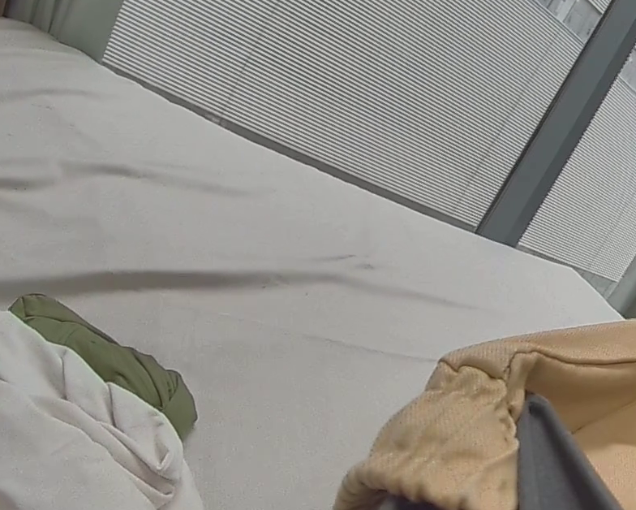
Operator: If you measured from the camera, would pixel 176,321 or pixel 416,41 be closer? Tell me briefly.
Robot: Pixel 176,321, it seems.
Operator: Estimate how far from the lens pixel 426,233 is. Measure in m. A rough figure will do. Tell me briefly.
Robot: Approximately 1.06m.
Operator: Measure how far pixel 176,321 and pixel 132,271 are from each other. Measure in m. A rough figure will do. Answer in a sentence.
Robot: It comes to 0.08m.
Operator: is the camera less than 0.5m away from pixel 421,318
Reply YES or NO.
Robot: NO
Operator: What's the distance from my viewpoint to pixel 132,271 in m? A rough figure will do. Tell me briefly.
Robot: Roughly 0.48m.
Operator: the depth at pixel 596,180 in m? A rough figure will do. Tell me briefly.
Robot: Estimated at 1.31m.
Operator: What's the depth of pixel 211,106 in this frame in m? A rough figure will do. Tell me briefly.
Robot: Estimated at 1.15m.
